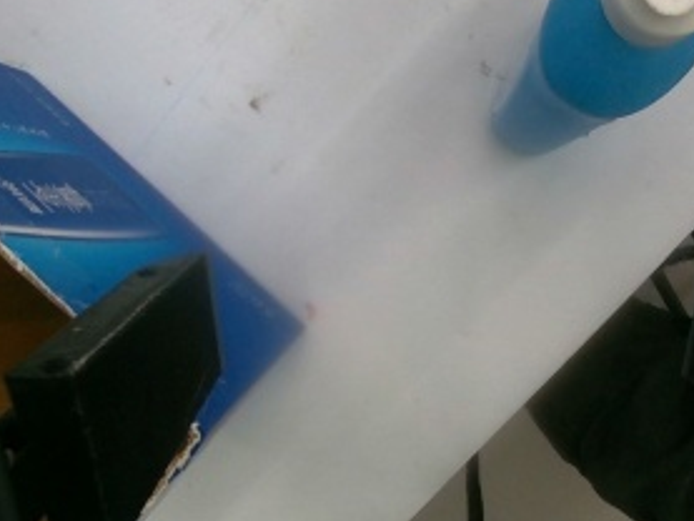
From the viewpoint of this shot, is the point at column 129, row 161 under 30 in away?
Yes

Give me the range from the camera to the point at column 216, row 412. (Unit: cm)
22.8 cm

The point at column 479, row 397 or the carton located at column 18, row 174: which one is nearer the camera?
The carton located at column 18, row 174

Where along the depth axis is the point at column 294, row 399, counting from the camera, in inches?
14.5 in

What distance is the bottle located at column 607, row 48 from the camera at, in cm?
15.8 cm

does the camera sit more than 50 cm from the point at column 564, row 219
No

